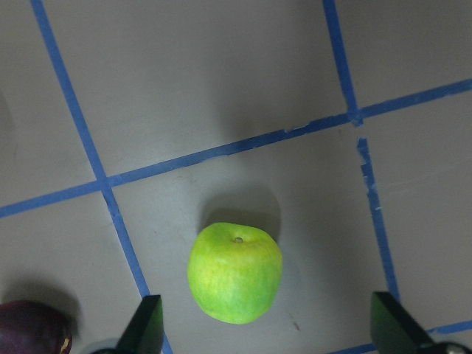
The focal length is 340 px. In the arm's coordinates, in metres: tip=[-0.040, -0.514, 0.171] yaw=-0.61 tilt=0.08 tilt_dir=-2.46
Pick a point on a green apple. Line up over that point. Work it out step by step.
Green apple: at (234, 262)
Going straight down, the gripper lands at: (256, 206)
Error right in the picture ≈ -0.017 m
Error up in the picture ≈ -0.024 m
Picture right, in the arm's axes = (cos(yaw), sin(yaw)) = (cos(-0.61), sin(-0.61)) = (0.820, -0.573)
Picture up, in the arm's axes = (-sin(yaw), cos(yaw)) = (0.573, 0.820)
Move = error right × picture right + error up × picture up = -0.017 × (0.820, -0.573) + (-0.024) × (0.573, 0.820) = (-0.028, -0.010) m
Goal = tip + move = (-0.040, -0.514) + (-0.028, -0.010) = (-0.068, -0.524) m
Length of the move = √((-0.028)² + (-0.010)²) = 0.030 m
Lined up before moving (within 0.02 m)? 0.030 ≥ 0.02, so no
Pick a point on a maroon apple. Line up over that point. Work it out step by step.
Maroon apple: at (33, 328)
Going straight down, the gripper lands at: (256, 206)
Error right in the picture ≈ -0.204 m
Error up in the picture ≈ -0.102 m
Picture right, in the arm's axes = (cos(yaw), sin(yaw)) = (cos(-0.61), sin(-0.61)) = (0.820, -0.573)
Picture up, in the arm's axes = (-sin(yaw), cos(yaw)) = (0.573, 0.820)
Move = error right × picture right + error up × picture up = -0.204 × (0.820, -0.573) + (-0.102) × (0.573, 0.820) = (-0.226, 0.033) m
Goal = tip + move = (-0.040, -0.514) + (-0.226, 0.033) = (-0.266, -0.481) m
Length of the move = √((-0.226)² + 0.033²) = 0.228 m
Lined up before moving (within 0.02 m)? 0.228 ≥ 0.02, so no
